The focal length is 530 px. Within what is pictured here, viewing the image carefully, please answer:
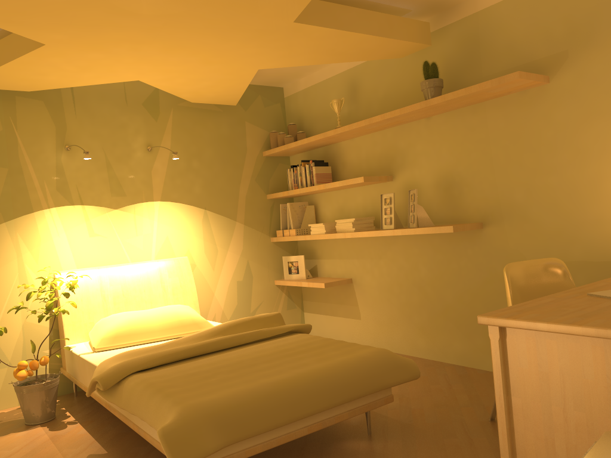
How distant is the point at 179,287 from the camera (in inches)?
166

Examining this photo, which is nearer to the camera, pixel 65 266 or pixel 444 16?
pixel 444 16

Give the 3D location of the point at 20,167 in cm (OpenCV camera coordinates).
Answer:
(-201, -43, 373)

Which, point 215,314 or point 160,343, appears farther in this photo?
point 215,314

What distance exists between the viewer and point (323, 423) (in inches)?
90.7

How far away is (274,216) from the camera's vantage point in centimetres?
496

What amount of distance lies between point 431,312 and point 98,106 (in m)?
2.95

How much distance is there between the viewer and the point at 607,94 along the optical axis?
108 inches

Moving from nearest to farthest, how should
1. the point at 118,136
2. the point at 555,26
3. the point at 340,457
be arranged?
1. the point at 340,457
2. the point at 555,26
3. the point at 118,136

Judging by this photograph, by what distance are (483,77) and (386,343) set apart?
2.13m

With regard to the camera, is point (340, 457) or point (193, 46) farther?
point (193, 46)

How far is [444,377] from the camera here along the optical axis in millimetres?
3422

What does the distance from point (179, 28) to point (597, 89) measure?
7.29 feet

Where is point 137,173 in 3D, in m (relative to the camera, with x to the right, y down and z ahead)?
(-1.34, -0.44, 4.21)

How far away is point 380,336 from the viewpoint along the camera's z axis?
4262mm

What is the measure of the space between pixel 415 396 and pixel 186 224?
235cm

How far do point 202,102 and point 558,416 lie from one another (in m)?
3.61

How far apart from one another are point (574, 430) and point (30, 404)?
299 centimetres

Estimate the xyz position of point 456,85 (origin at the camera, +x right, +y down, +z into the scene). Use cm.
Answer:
(100, -95, 350)

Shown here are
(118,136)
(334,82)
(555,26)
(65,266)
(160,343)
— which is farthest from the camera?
(334,82)

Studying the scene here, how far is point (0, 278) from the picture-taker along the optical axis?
11.9 feet

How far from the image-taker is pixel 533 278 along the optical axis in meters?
2.61

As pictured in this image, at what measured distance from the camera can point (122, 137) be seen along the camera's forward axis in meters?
4.16
